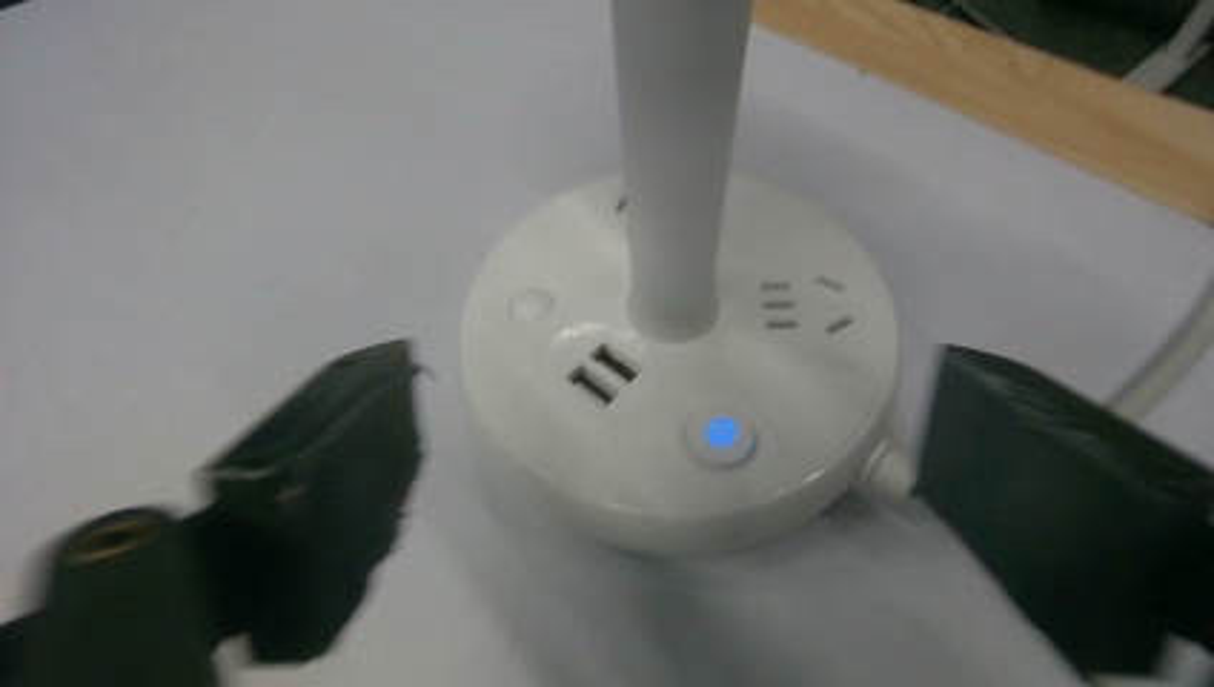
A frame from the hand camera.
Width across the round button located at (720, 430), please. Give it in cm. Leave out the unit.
1.6
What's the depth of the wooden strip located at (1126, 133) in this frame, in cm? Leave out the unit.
26.3
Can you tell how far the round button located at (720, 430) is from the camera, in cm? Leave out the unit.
14.3
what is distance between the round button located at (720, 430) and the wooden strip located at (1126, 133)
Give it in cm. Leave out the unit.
25.5
